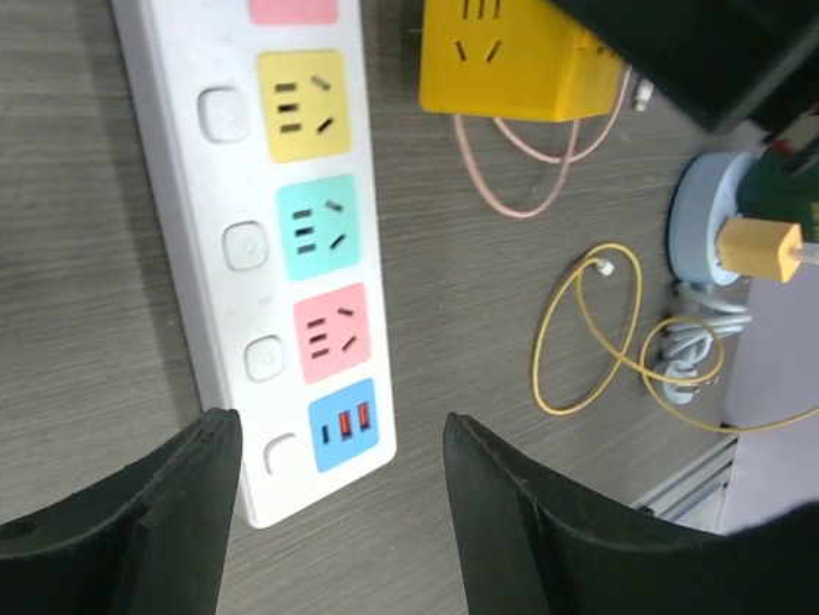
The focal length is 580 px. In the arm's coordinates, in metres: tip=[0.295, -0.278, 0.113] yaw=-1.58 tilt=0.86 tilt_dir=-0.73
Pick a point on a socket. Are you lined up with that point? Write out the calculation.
Socket: pixel (304, 101)
Spot straight below the gripper: (224, 364)
Error right in the picture ≈ 0.032 m
Error up in the picture ≈ 0.088 m
Picture right, in the arm's axes = (cos(yaw), sin(yaw)) = (cos(-1.58), sin(-1.58)) = (-0.009, -1.000)
Picture up, in the arm's axes = (-sin(yaw), cos(yaw)) = (1.000, -0.009)
Move = error right × picture right + error up × picture up = 0.032 × (-0.009, -1.000) + 0.088 × (1.000, -0.009) = (0.088, -0.033) m
New position = tip + move = (0.295, -0.278) + (0.088, -0.033) = (0.383, -0.311) m
Distance to move = √(0.088² + (-0.033)²) = 0.094 m
Lined up (within 0.02 m)? 0.094 ≥ 0.02, so no
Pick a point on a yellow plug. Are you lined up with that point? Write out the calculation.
Yellow plug: pixel (755, 247)
Spot straight below the gripper: (224, 364)
Error right in the picture ≈ 0.388 m
Error up in the picture ≈ 0.025 m
Picture right, in the arm's axes = (cos(yaw), sin(yaw)) = (cos(-1.58), sin(-1.58)) = (-0.009, -1.000)
Picture up, in the arm's axes = (-sin(yaw), cos(yaw)) = (1.000, -0.009)
Move = error right × picture right + error up × picture up = 0.388 × (-0.009, -1.000) + 0.025 × (1.000, -0.009) = (0.022, -0.388) m
New position = tip + move = (0.295, -0.278) + (0.022, -0.388) = (0.317, -0.666) m
Distance to move = √(0.022² + (-0.388)²) = 0.389 m
Lined up (within 0.02 m)? 0.389 ≥ 0.02, so no
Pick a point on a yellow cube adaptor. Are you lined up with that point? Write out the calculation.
Yellow cube adaptor: pixel (513, 59)
Spot straight below the gripper: (224, 364)
Error right in the picture ≈ 0.095 m
Error up in the picture ≈ 0.104 m
Picture right, in the arm's axes = (cos(yaw), sin(yaw)) = (cos(-1.58), sin(-1.58)) = (-0.009, -1.000)
Picture up, in the arm's axes = (-sin(yaw), cos(yaw)) = (1.000, -0.009)
Move = error right × picture right + error up × picture up = 0.095 × (-0.009, -1.000) + 0.104 × (1.000, -0.009) = (0.103, -0.096) m
New position = tip + move = (0.295, -0.278) + (0.103, -0.096) = (0.398, -0.374) m
Distance to move = √(0.103² + (-0.096)²) = 0.141 m
Lined up (within 0.02 m)? 0.141 ≥ 0.02, so no
